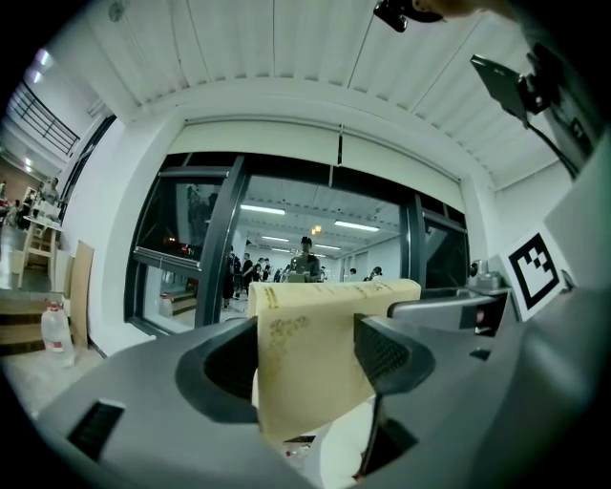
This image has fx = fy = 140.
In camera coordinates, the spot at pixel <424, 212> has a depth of 112.4 centimeters.
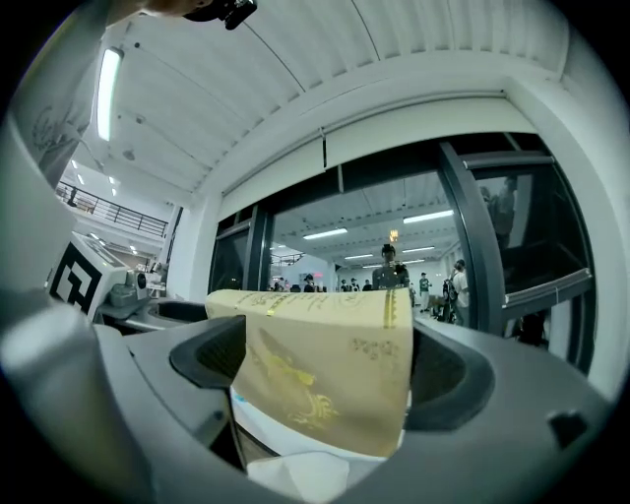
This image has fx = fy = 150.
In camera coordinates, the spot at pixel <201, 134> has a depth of 120.4 centimeters.
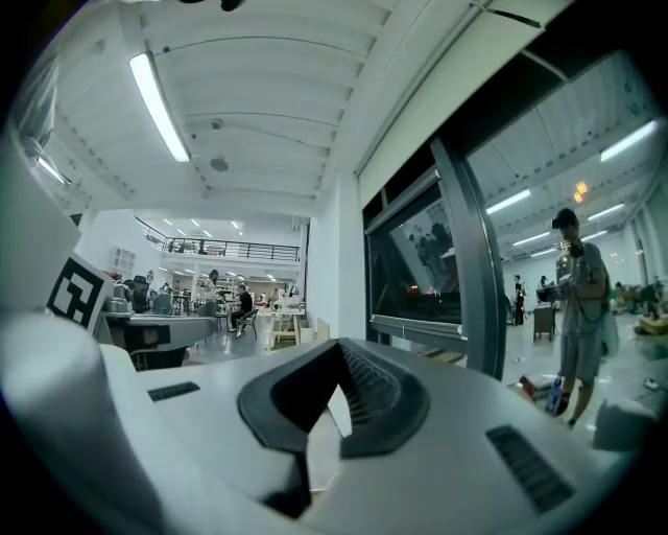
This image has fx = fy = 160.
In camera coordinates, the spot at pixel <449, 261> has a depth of 64.7 centimeters.
